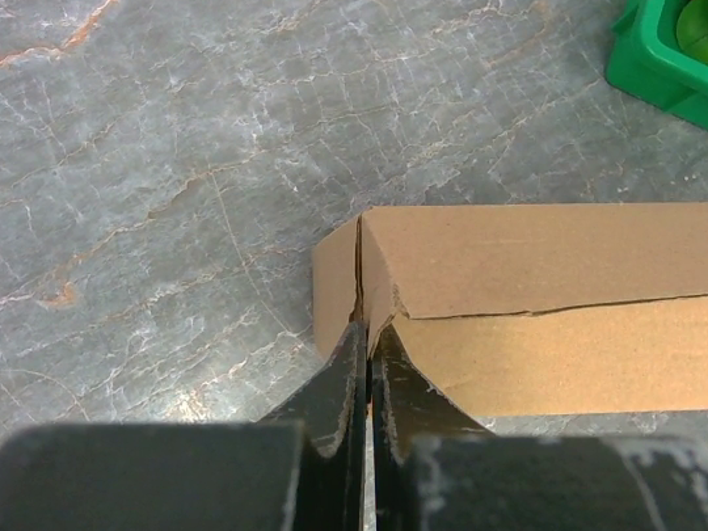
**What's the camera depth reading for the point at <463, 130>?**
about 361 mm

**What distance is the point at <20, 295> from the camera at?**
about 307 mm

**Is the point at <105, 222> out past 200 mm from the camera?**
yes

